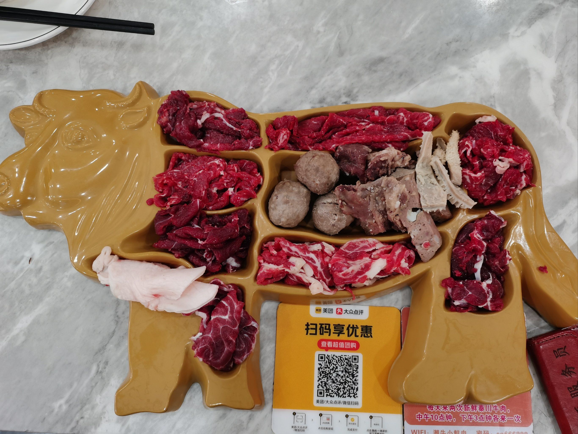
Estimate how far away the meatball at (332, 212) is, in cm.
37.9
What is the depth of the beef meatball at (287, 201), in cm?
38.1
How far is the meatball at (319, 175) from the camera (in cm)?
38.3
